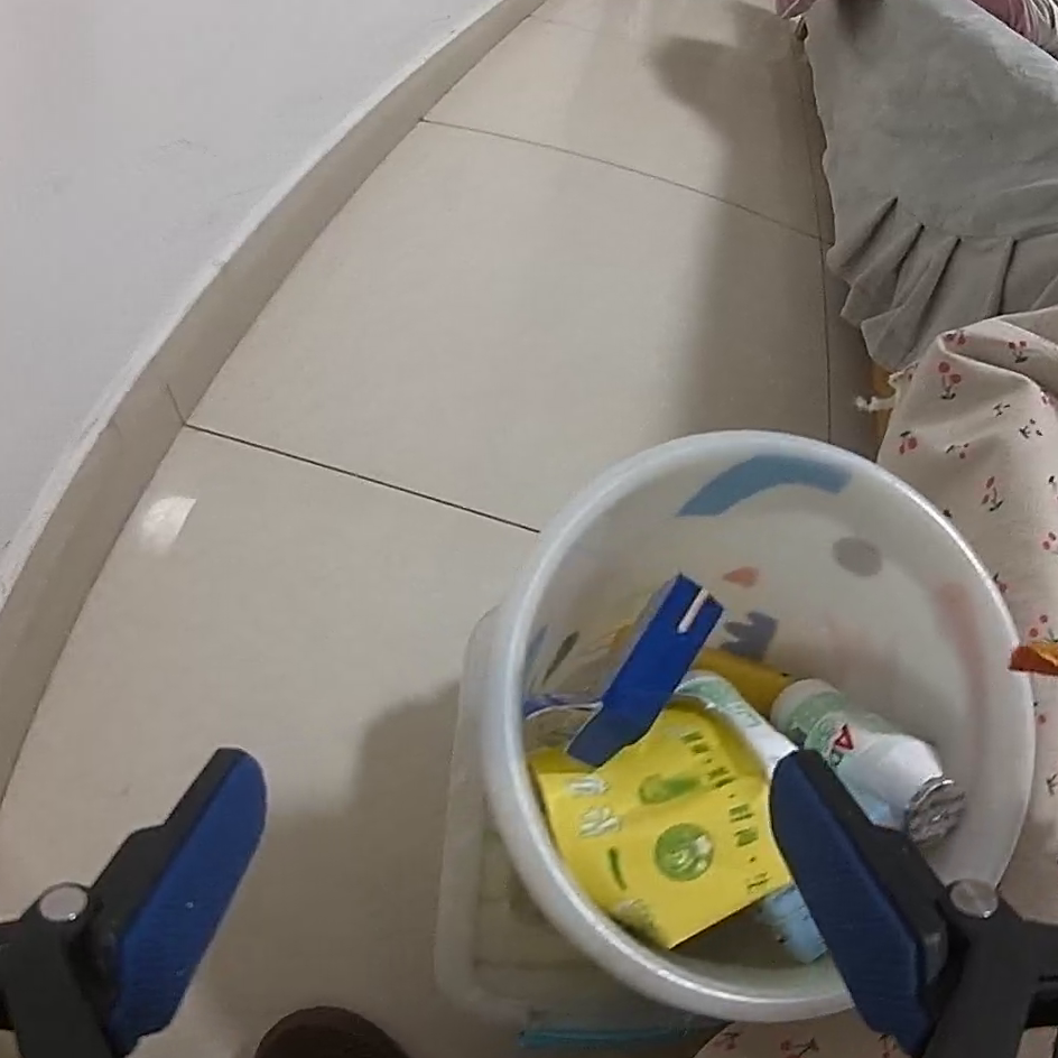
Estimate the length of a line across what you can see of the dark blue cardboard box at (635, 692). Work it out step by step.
Real size ≈ 6.3 cm
Edge pixels: (590, 765), (701, 588)
Apparent size = √((701 − 590)² + (765 − 588)²) = 209 px
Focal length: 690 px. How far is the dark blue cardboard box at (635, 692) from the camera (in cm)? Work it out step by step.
Distance = focal length × real size / apparent size = 690 × 6.3 / 209 = 20.8 cm
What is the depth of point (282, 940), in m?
0.395
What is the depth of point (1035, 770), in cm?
17.5
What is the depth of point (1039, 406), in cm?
24.2
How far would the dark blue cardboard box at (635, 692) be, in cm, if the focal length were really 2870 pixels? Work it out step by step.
Distance = focal length × real size / apparent size = 2870 × 6.3 / 209 = 86.5 cm
